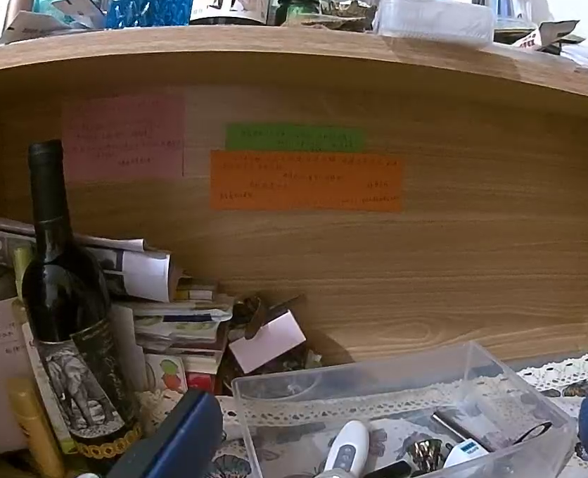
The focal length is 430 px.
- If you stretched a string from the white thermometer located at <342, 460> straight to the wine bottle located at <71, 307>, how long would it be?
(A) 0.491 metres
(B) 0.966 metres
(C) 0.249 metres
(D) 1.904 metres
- C
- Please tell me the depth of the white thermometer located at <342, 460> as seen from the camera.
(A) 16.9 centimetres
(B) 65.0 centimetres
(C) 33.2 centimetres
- C
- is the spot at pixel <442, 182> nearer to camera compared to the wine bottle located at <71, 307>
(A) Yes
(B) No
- B
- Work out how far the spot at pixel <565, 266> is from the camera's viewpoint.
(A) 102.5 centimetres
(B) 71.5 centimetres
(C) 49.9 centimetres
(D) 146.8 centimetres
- C
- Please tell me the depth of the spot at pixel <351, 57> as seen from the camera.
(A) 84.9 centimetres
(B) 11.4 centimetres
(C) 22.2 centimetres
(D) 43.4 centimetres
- C
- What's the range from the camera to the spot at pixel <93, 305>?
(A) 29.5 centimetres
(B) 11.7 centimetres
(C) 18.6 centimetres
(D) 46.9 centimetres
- A
